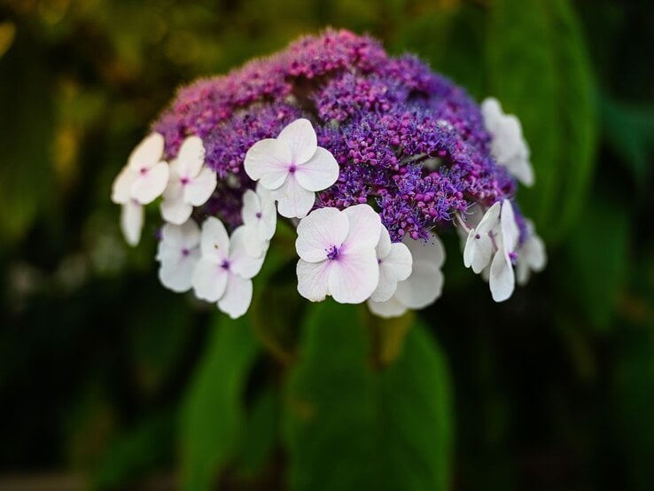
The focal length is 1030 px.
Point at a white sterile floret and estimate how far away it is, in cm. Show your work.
Location: (140, 184)
Opposite edges: (125, 238), (155, 133)
Span in the image = sqrt((155 - 125)^2 + (238 - 133)^2) = 109 px
Actual span: about 3.5 cm
Distance from the camera = focal length * actual span / span in the image = 1030 * 3.5 / 109 = 33.1 cm
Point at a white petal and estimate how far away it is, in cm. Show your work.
Location: (321, 233)
Opposite edges: (299, 255), (343, 212)
Span in the image = sqrt((343 - 299)^2 + (255 - 212)^2) = 62 px
Actual span: about 1.7 cm
Distance from the camera = focal length * actual span / span in the image = 1030 * 1.7 / 62 = 28.2 cm
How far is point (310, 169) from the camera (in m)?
0.28
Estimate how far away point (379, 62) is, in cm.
32.5
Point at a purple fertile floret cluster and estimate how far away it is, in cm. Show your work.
Location: (352, 120)
Opposite edges: (176, 97), (514, 182)
Span in the image = sqrt((514 - 176)^2 + (182 - 97)^2) = 349 px
Actual span: about 10.3 cm
Distance from the camera = focal length * actual span / span in the image = 1030 * 10.3 / 349 = 30.4 cm
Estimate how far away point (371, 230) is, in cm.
27.1
